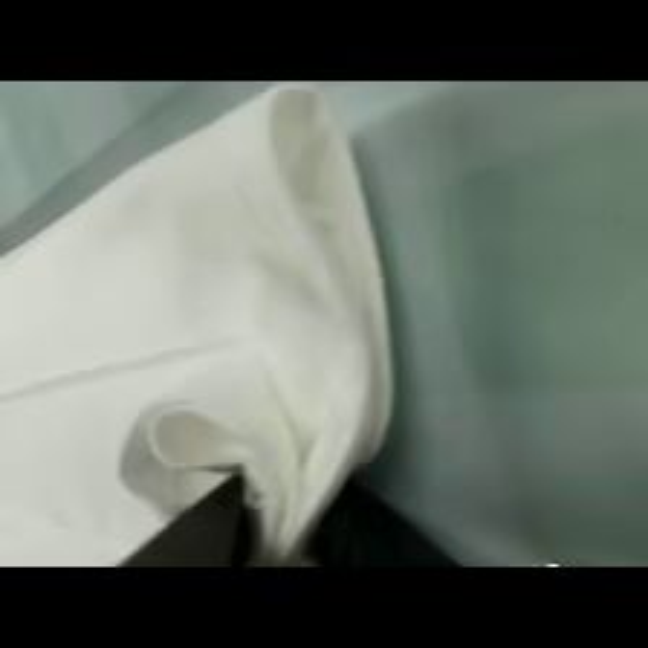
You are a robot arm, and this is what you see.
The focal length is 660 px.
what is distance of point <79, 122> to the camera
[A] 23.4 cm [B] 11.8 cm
[A] 23.4 cm

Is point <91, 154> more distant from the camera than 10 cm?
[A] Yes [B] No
[A] Yes

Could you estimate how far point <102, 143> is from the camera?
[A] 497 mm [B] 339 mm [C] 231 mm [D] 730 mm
[C] 231 mm

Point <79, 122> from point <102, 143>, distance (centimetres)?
1.2 cm

